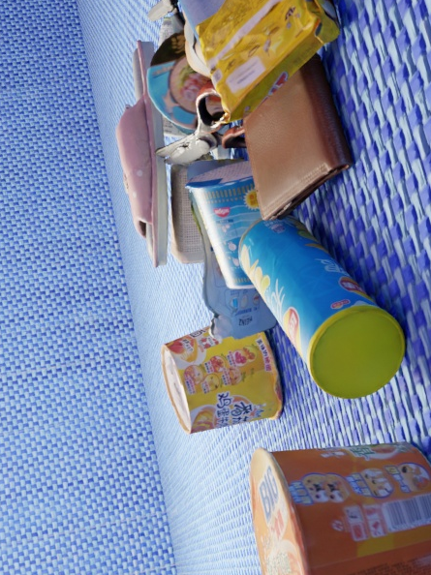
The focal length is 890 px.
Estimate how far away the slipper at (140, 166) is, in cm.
103.5
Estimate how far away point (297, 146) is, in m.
0.71
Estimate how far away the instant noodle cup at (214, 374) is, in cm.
104.2
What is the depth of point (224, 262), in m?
0.91
